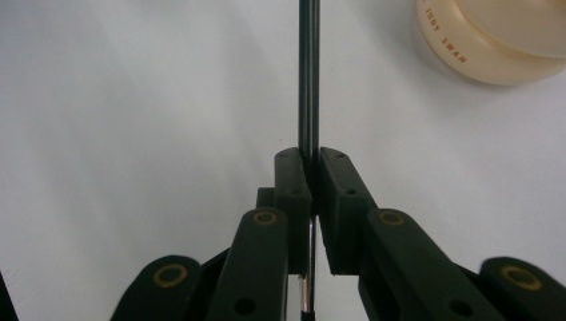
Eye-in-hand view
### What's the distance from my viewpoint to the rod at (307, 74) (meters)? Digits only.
0.089

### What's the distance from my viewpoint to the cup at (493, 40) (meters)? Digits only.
0.147

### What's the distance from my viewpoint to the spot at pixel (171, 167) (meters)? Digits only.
0.170

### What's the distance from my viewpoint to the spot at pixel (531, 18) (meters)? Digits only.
0.127

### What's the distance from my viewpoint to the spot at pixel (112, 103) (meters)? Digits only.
0.175

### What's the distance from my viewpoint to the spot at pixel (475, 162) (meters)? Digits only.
0.175

